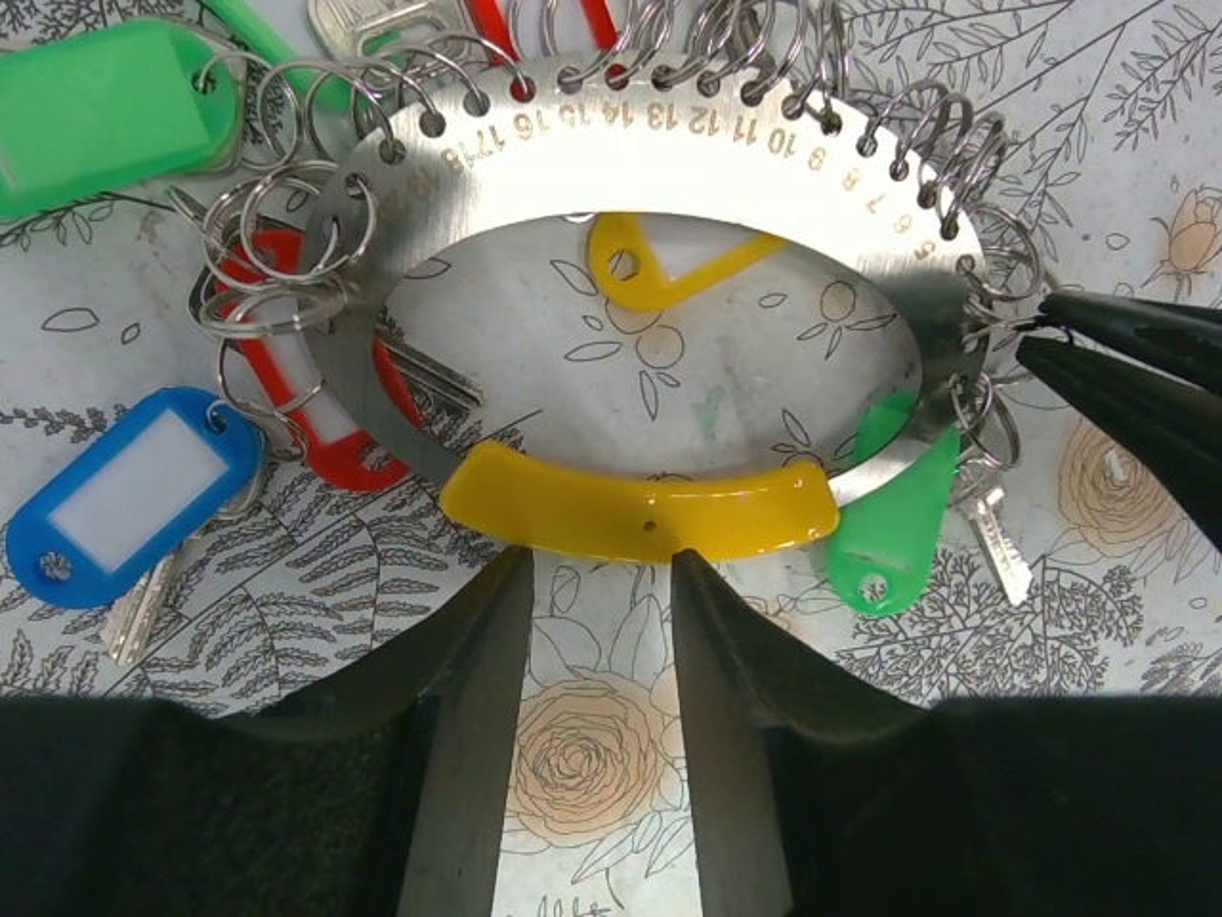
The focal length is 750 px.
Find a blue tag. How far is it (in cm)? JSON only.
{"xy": [180, 453], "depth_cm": 12.6}
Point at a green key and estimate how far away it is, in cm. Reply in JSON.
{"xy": [104, 109], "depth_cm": 11.4}
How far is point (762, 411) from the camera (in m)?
0.155
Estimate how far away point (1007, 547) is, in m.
0.174
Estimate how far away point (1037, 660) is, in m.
0.183
